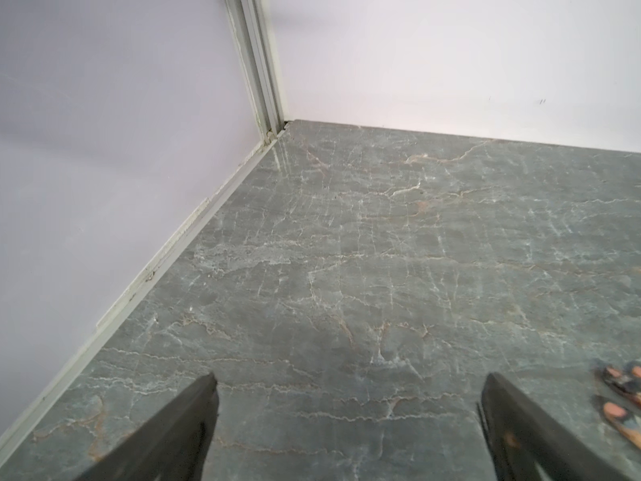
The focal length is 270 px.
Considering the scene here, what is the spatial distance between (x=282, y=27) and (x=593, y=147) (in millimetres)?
444

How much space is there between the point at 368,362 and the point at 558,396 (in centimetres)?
12.1

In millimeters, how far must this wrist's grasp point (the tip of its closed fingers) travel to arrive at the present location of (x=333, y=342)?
108

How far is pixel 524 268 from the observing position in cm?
21.9

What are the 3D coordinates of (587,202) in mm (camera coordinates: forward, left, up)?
(259, -282, 38)

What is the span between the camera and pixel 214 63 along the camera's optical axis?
340 mm

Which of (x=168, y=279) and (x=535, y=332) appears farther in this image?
(x=168, y=279)

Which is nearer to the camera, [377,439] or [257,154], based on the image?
[377,439]

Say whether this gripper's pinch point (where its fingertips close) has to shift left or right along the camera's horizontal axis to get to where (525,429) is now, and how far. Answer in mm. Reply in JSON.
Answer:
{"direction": "right", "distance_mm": 47}

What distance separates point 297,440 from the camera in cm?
16.6

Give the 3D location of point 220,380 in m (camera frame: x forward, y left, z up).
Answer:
(0.195, 0.068, -0.091)

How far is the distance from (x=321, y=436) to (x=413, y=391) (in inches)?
2.49

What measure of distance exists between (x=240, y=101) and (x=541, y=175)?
39.4 cm

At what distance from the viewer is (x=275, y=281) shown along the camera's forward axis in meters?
0.243

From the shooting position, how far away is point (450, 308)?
0.675 feet

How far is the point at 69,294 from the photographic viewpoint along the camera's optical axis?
0.239 meters

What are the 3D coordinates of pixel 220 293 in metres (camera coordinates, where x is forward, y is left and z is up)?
(0.243, 0.085, -0.043)

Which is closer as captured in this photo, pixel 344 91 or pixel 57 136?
pixel 57 136

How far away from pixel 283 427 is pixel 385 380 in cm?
7.0

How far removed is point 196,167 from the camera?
33.5cm

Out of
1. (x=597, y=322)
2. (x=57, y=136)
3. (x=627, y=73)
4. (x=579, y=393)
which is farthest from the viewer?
(x=627, y=73)

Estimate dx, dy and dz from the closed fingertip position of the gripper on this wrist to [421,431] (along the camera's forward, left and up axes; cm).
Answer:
(6.3, -5.2, -5.8)

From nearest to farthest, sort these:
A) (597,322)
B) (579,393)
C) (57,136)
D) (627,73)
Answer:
(579,393) < (597,322) < (57,136) < (627,73)

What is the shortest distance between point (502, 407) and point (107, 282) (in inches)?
12.18

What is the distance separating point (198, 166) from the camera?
33.6 centimetres

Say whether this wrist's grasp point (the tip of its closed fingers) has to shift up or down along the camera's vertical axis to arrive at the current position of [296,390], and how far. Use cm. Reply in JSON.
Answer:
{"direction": "down", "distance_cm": 4.4}

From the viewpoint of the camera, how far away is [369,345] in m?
0.196
